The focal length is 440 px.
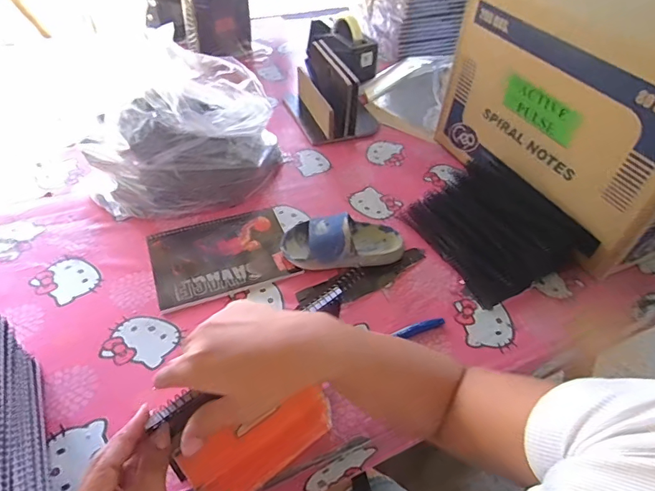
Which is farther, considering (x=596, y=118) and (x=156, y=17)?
(x=156, y=17)

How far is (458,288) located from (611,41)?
373 mm

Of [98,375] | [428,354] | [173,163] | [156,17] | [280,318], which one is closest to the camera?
[280,318]

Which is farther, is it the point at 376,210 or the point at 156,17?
the point at 156,17

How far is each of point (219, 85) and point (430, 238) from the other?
45.9 cm

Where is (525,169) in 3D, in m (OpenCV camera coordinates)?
(0.317, -0.122, 0.709)

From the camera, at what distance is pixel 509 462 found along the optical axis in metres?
0.301

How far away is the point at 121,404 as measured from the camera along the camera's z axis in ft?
1.622

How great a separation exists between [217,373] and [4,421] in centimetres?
24.0

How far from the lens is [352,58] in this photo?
1.018 m

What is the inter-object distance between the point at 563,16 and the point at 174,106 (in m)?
0.544

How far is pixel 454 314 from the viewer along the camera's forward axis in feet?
1.955

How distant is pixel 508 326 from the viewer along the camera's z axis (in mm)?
584

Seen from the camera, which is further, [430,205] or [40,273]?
[430,205]

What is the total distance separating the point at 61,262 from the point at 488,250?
0.610 m

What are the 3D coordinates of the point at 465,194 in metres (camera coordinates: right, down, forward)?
(0.222, -0.081, 0.710)

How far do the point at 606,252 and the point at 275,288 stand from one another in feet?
1.542

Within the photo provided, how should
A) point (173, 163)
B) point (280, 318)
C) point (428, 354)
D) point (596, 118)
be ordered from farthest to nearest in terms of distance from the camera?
point (173, 163) → point (596, 118) → point (428, 354) → point (280, 318)

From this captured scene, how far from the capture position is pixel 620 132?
1.813 feet

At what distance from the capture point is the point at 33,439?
0.425 metres

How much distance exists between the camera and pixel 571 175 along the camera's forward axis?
24.86 inches

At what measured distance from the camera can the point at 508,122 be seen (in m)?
0.710

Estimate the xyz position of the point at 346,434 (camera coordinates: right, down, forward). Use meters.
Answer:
(0.021, 0.204, 0.476)
